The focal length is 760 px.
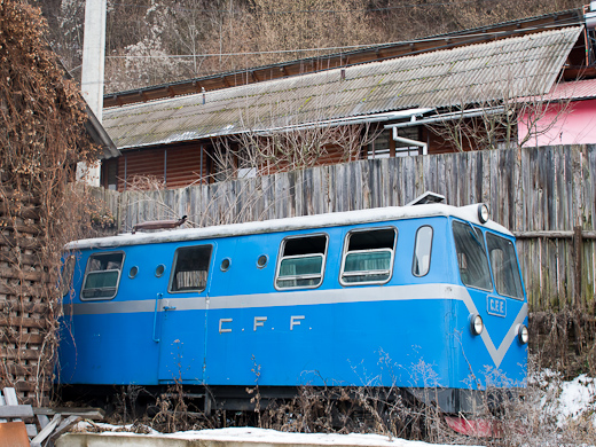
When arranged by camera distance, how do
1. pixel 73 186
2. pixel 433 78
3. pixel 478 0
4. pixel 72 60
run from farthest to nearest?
pixel 72 60 > pixel 478 0 > pixel 433 78 > pixel 73 186

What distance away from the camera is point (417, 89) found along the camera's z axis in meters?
17.9

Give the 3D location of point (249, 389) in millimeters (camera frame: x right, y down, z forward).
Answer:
(-571, 1942, 8869)

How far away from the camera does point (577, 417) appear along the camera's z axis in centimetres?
892

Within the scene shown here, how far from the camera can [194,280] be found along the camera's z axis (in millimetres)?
9668

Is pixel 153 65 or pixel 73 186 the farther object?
pixel 153 65

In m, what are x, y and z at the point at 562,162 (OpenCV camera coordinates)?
(3.87, -0.90, 11.13)

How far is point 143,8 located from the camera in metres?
41.2

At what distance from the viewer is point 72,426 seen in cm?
753

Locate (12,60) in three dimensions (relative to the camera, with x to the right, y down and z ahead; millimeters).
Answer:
(-3416, -1951, 9037)

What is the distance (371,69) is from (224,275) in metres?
13.0

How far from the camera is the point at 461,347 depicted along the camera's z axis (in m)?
7.74

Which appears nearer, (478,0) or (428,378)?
(428,378)

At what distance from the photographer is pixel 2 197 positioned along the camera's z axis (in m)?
8.79

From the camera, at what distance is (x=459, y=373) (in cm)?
766

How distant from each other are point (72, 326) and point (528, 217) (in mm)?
6836

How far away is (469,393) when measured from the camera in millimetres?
7705

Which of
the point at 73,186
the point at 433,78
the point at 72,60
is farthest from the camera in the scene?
the point at 72,60

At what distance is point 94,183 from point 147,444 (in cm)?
1026

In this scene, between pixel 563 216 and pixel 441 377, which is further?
pixel 563 216

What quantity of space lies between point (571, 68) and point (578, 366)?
12482 millimetres

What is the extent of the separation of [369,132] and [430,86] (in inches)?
79.2

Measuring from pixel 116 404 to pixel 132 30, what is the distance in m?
34.3
